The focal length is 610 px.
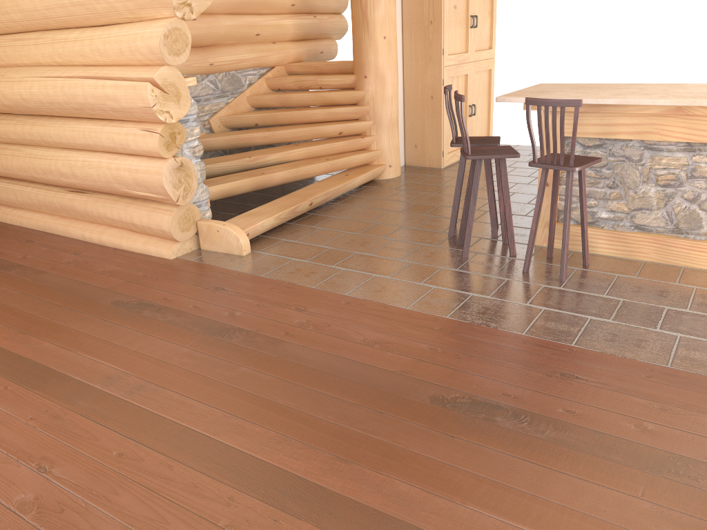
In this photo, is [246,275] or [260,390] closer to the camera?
[260,390]

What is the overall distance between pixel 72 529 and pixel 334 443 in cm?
115

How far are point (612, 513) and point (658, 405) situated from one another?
862 millimetres

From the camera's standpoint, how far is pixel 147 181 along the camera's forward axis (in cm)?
524

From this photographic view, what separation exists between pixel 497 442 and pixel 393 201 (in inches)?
171

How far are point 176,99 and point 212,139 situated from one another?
5.95ft

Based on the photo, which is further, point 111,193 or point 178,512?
point 111,193

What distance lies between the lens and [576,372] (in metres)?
3.37

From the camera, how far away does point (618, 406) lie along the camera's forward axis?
3062mm

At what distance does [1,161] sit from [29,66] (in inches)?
46.6

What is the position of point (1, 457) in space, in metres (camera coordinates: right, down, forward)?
(-1.68, 0.92, 2.92)

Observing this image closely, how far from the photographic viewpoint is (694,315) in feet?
12.9

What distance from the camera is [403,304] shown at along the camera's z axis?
431 cm

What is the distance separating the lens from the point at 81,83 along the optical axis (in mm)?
5294

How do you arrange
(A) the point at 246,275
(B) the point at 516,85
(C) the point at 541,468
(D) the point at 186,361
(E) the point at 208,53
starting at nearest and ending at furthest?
(C) the point at 541,468 < (D) the point at 186,361 < (A) the point at 246,275 < (E) the point at 208,53 < (B) the point at 516,85

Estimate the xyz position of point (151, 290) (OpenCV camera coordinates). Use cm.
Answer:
(-158, 20, 479)

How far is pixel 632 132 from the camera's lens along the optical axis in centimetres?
460

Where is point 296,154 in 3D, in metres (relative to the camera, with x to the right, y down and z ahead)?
(-0.66, -1.29, 7.11)

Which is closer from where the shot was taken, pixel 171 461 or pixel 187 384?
pixel 171 461

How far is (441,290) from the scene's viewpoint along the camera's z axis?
4.51 metres

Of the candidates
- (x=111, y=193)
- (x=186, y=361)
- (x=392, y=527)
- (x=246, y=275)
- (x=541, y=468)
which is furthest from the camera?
(x=111, y=193)

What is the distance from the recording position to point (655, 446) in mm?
2764

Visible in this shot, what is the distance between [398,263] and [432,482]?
2.62 m
